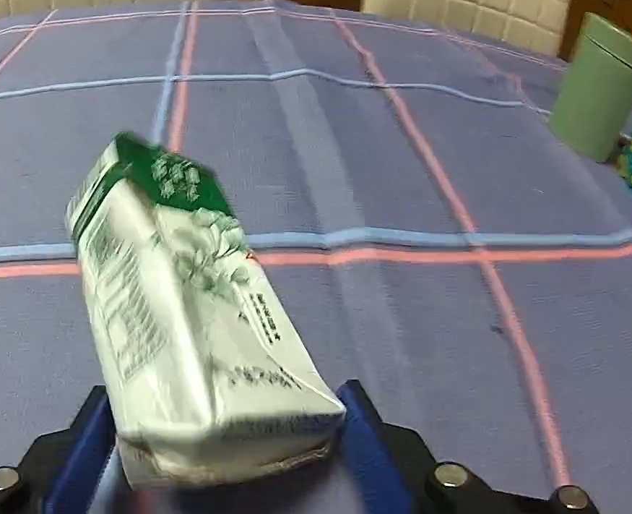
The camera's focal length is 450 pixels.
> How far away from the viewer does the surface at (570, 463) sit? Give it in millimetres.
138 mm
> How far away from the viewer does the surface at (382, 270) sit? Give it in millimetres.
185 mm
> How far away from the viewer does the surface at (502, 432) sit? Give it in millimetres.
144 mm
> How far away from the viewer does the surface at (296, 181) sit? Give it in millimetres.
215 mm
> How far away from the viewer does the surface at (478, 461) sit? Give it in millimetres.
135 mm
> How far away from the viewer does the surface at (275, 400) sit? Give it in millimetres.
95 mm
